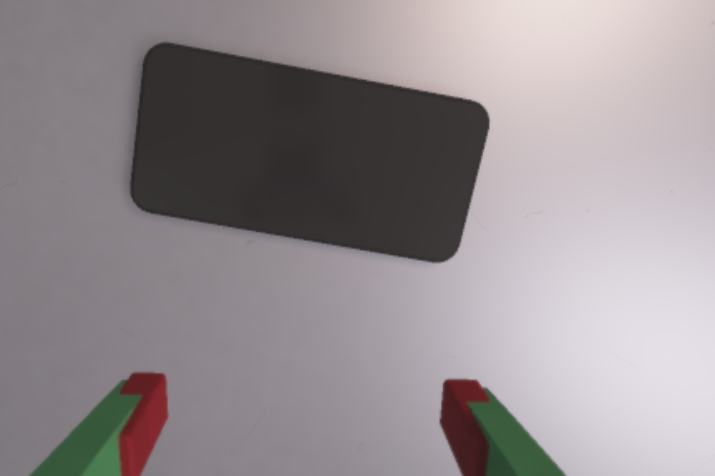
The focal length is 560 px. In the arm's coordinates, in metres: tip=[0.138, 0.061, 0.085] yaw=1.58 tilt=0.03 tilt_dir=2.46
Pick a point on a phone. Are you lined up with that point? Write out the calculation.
Phone: at (304, 153)
Going straight down, the gripper lands at: (300, 254)
Gap right in the image ≈ 0.001 m
Gap up in the image ≈ 0.048 m
Image right, in the arm's axes = (cos(yaw), sin(yaw)) = (cos(1.58), sin(1.58)) = (-0.009, 1.000)
Image up, in the arm's axes = (-sin(yaw), cos(yaw)) = (-1.000, -0.009)
Move = gap right × image right + gap up × image up = 0.001 × (-0.009, 1.000) + 0.048 × (-1.000, -0.009) = (-0.048, 0.001) m
New position = tip + move = (0.138, 0.061) + (-0.048, 0.001) = (0.090, 0.062) m
Distance to move = √((-0.048)² + 0.001²) = 0.048 m
Lined up (within 0.02 m)? 0.048 ≥ 0.02, so no
